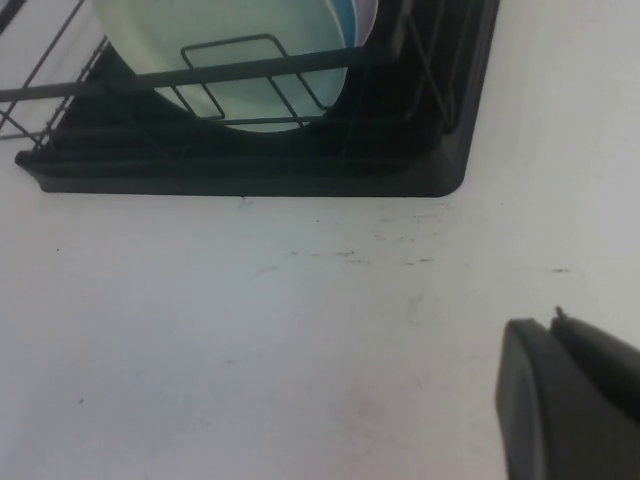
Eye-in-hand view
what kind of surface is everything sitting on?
a scuffed white tabletop
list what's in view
A black wire rack with a tray base holding a few plates, and a dark gripper part at the lower right.
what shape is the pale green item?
round and flat
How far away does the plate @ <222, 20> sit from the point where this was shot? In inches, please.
16.8
